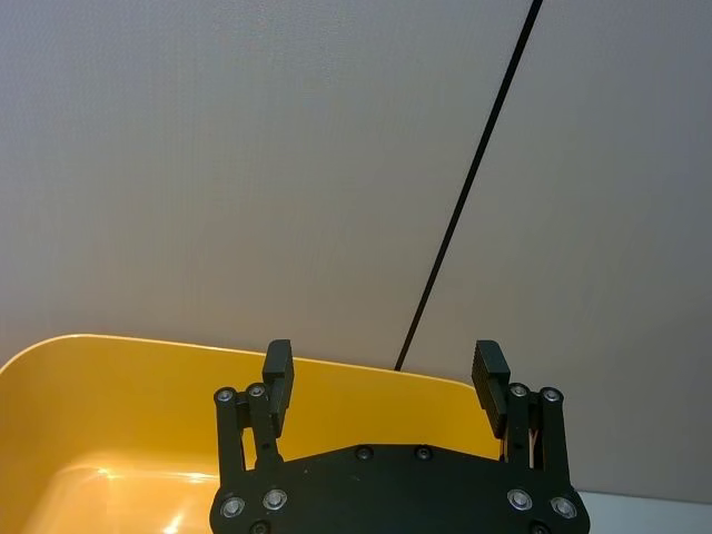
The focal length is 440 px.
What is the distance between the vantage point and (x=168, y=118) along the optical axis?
199 millimetres

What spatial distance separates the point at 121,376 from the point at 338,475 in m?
0.217

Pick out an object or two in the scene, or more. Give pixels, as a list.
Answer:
- black cable [467,189]

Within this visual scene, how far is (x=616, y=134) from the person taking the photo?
8.05 inches

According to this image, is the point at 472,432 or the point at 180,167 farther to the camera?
the point at 472,432

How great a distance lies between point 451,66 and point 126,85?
14.2 cm

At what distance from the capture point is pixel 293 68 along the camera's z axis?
0.187 meters

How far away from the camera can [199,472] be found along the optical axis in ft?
1.046

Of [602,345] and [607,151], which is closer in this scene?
[607,151]

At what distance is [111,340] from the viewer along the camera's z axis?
0.860 feet

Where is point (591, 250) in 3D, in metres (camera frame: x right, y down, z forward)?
(0.130, -0.009, 0.242)

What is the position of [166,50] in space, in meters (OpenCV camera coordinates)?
(-0.080, -0.091, 0.182)

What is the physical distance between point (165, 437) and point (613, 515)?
1.262 feet

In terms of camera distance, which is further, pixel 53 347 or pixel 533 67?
pixel 53 347

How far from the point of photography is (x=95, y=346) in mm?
262

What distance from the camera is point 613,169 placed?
21.5cm

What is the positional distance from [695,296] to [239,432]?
0.900 ft

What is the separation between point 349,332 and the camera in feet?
0.907
